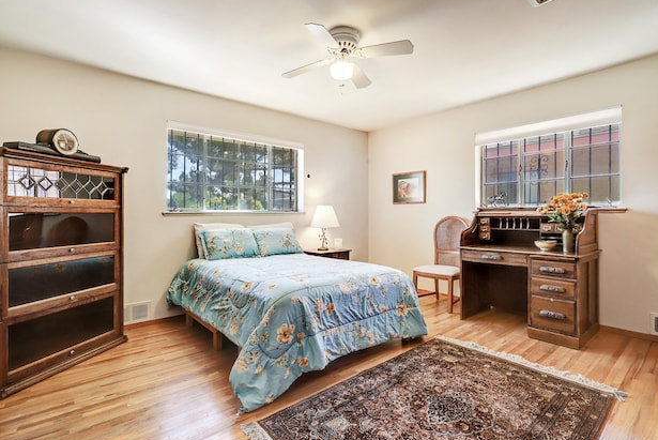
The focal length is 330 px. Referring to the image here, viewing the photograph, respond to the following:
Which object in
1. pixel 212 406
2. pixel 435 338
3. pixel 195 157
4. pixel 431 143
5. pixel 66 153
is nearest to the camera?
pixel 212 406

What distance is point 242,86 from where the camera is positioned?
3471mm

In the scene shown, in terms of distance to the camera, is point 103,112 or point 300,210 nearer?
point 103,112

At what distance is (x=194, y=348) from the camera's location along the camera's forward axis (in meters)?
2.74

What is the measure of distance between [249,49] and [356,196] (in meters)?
3.02

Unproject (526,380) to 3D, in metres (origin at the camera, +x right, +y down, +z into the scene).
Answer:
(1.31, 1.07, 2.20)

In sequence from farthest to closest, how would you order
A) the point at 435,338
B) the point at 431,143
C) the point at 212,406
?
the point at 431,143 → the point at 435,338 → the point at 212,406

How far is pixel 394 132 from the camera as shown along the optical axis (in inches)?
199

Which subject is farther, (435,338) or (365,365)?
(435,338)

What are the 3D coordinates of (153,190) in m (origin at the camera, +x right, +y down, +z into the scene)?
(-1.82, -0.31, 3.38)

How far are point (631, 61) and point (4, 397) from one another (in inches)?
212

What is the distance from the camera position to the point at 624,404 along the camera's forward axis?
1.93 metres

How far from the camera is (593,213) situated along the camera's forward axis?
3046mm

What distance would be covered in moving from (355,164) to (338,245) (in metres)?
1.40

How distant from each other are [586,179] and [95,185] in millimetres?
4549

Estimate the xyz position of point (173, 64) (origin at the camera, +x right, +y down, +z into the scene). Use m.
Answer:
(-1.41, -1.41, 2.96)

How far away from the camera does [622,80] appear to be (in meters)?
3.04

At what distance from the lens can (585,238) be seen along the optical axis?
9.50ft

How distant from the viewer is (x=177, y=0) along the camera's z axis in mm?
2066

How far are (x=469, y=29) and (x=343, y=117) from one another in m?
2.34

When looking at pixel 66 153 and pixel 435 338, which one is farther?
pixel 435 338

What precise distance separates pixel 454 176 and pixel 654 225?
6.39 ft

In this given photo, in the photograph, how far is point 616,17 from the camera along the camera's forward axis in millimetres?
2281
